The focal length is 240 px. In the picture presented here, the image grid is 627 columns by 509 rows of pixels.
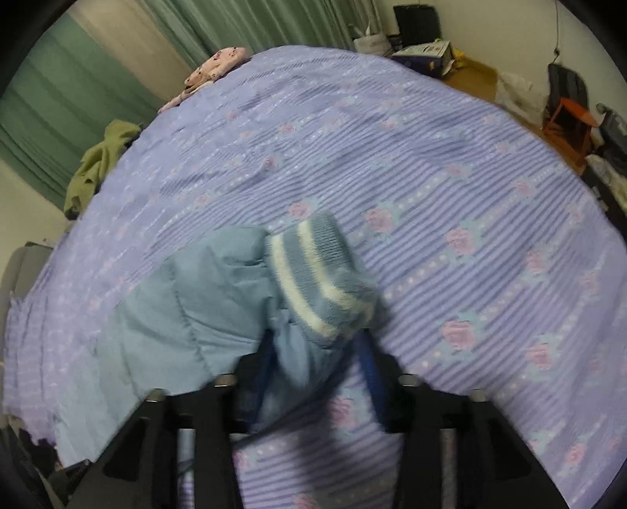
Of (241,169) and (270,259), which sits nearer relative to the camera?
(270,259)

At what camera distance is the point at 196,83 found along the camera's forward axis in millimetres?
681

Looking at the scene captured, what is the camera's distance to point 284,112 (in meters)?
0.294

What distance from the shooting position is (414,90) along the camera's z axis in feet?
0.822

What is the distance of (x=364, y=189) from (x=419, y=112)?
14.6 cm

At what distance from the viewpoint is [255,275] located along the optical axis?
0.118 metres

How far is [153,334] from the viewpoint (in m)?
0.118

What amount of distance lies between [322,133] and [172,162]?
10.91 inches

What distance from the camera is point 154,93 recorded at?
3.490 feet

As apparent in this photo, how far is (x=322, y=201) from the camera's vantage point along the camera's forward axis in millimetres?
194

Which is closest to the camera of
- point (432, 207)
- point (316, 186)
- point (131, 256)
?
point (432, 207)

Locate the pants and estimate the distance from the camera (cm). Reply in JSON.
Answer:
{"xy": [204, 313], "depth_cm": 12.1}

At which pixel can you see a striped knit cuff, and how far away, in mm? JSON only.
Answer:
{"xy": [317, 274], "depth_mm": 115}

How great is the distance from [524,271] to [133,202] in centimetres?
52.3

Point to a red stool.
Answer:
(576,110)

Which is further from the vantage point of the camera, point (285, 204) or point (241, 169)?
point (241, 169)

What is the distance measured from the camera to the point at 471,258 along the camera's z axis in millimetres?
139

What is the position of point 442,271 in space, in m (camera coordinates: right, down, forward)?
(0.082, 0.002, 0.143)

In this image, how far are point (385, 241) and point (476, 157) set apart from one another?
0.131 meters

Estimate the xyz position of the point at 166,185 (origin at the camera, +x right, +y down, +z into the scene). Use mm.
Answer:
(-227, -128, 300)
